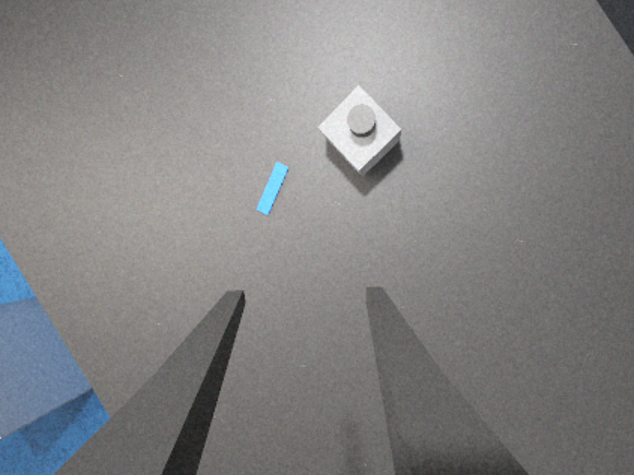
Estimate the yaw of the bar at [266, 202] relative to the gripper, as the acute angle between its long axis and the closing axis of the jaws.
63 degrees.
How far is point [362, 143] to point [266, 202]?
6 inches.
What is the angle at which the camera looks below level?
78 degrees.
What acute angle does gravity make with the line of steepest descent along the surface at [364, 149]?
89 degrees.
